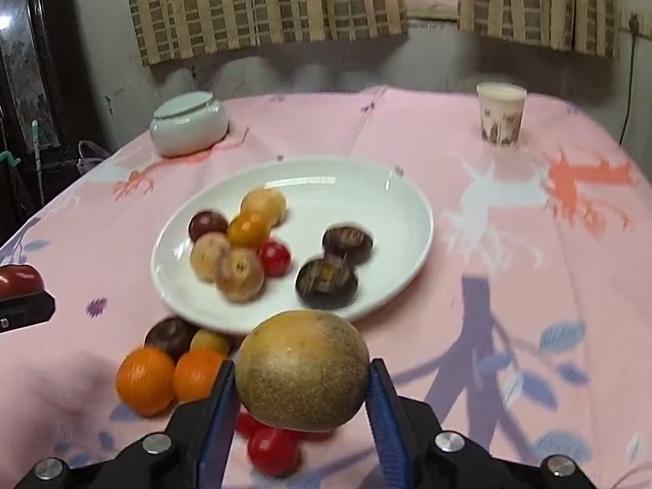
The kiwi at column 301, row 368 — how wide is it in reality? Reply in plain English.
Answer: The kiwi at column 301, row 368 is roughly 38 mm across.
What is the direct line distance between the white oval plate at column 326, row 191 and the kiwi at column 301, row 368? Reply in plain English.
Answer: Measured in 3D, the distance from the white oval plate at column 326, row 191 to the kiwi at column 301, row 368 is 335 mm.
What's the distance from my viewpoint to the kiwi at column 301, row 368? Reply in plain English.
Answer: Along the camera's viewing axis, the kiwi at column 301, row 368 is 98 mm out.
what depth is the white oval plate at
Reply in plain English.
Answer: The distance between the lens and the white oval plate is 412 mm.
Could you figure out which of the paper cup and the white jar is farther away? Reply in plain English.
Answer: Checking the paper cup against the white jar, the farther from the camera turns out to be the white jar.
